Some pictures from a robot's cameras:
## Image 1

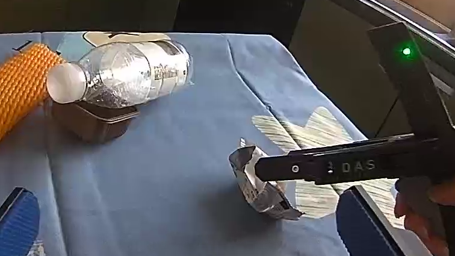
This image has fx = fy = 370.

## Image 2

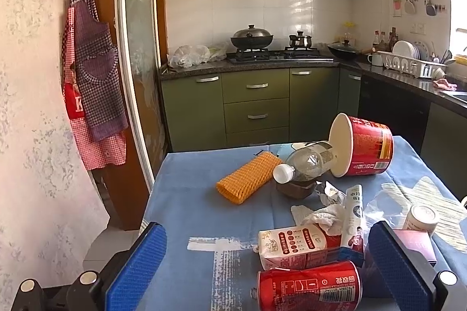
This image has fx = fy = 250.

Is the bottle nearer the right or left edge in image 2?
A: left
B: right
B
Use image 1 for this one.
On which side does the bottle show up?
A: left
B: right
A
